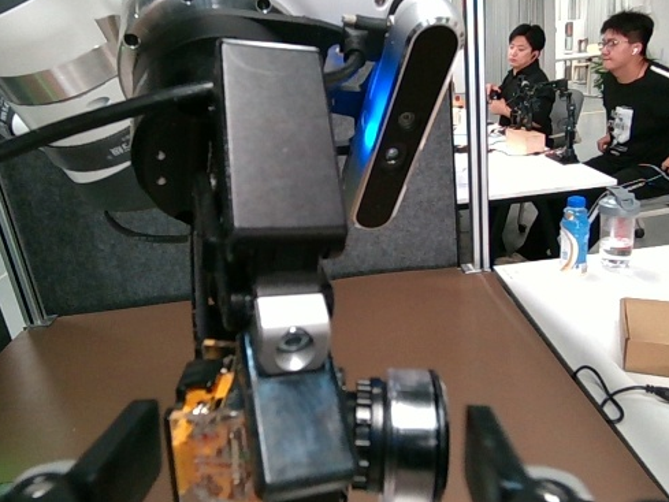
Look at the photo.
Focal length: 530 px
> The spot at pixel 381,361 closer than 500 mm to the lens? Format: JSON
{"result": false}
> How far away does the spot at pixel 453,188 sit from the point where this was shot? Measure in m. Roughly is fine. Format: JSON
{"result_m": 1.38}
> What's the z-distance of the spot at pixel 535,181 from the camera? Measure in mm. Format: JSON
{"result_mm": 2124}
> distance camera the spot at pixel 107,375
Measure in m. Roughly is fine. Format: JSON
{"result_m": 1.13}
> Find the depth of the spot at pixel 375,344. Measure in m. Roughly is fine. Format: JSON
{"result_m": 1.12}
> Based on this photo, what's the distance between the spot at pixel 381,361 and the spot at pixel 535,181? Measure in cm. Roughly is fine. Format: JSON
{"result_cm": 139}
